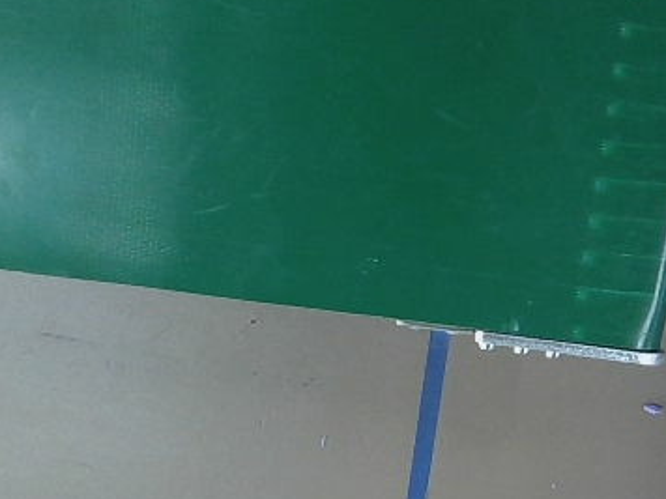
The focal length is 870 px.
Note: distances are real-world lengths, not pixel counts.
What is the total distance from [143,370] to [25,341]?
5.9 centimetres

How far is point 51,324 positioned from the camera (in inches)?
17.36

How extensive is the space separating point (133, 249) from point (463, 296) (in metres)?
0.14

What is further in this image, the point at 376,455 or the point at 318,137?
the point at 376,455

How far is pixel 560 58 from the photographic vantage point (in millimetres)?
342

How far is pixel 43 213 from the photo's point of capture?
36.7 cm

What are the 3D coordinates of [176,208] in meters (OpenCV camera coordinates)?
(-0.063, -0.016, 0.363)

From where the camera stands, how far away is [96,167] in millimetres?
364

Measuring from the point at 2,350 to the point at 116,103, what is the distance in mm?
157

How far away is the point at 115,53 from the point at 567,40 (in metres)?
0.18

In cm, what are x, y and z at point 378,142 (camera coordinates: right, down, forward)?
(1.9, -4.3, 35.3)

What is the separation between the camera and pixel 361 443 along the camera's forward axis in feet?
1.44

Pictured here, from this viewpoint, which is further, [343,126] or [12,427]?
[12,427]

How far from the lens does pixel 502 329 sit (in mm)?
355

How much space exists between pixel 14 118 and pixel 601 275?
0.807 feet

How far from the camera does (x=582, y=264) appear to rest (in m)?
0.35

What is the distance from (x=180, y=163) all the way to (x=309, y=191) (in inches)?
2.08

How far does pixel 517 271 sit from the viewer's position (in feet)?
1.16

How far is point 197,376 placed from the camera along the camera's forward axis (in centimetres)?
43.9

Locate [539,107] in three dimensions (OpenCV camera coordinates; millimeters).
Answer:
(83, -57, 345)

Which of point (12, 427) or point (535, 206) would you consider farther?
point (12, 427)
